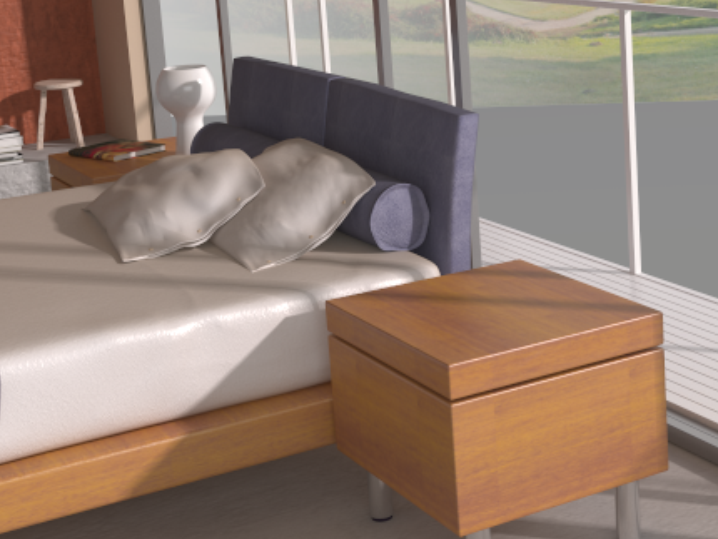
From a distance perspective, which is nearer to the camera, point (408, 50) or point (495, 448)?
point (495, 448)

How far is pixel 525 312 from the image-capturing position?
3.44 metres

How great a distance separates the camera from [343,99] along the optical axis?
4.58 metres

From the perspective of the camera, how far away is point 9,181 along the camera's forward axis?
7.52 metres

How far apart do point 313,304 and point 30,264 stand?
929 millimetres

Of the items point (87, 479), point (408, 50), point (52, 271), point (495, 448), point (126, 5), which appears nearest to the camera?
point (495, 448)

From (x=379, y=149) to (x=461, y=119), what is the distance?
46cm

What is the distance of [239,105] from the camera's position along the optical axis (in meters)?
5.35

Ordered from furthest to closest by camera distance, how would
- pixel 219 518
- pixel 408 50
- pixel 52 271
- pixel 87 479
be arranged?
pixel 408 50 > pixel 52 271 > pixel 219 518 > pixel 87 479

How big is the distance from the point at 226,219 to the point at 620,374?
1.40m

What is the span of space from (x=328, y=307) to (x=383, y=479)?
438 millimetres

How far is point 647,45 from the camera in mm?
23569

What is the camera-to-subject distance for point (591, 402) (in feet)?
10.9

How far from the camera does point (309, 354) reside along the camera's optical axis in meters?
3.80

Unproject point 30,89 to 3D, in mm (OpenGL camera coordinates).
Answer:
(-1720, 961, -8051)

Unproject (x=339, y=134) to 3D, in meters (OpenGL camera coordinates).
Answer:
(-0.06, 0.42, -4.60)

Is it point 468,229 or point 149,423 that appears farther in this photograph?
point 468,229

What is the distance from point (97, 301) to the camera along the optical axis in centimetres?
384

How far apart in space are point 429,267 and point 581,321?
69cm

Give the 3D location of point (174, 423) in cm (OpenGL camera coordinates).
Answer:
(-44, -37, -370)

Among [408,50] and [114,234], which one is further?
[408,50]

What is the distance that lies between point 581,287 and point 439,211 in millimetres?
593

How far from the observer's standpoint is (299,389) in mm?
3837
